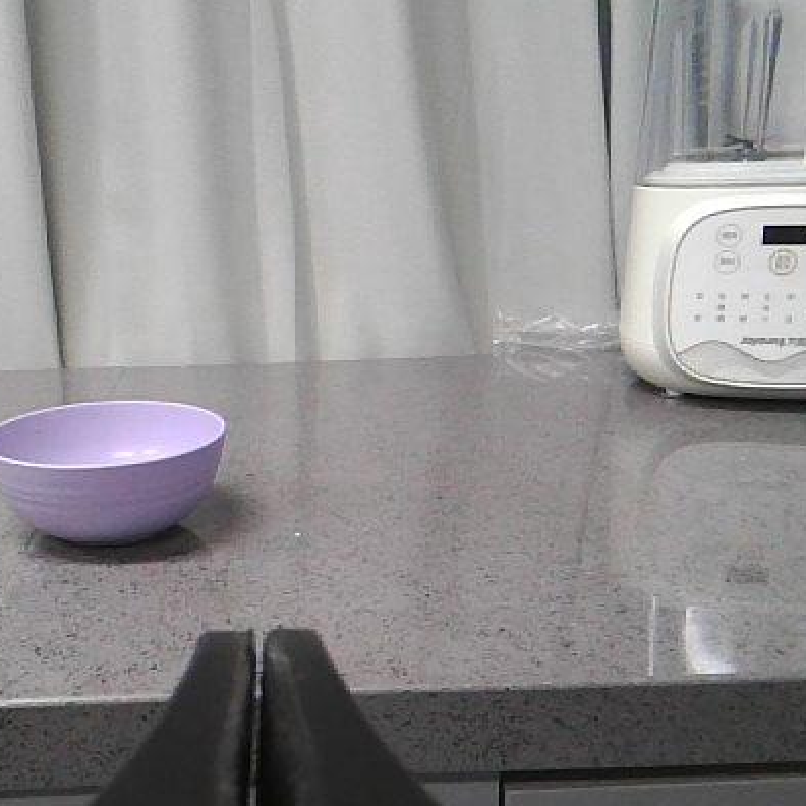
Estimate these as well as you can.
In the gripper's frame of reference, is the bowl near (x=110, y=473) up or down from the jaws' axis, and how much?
down by 11.4 cm
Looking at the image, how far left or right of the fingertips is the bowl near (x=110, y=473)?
left by 6.9 cm
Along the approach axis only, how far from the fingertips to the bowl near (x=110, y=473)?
35.3 cm
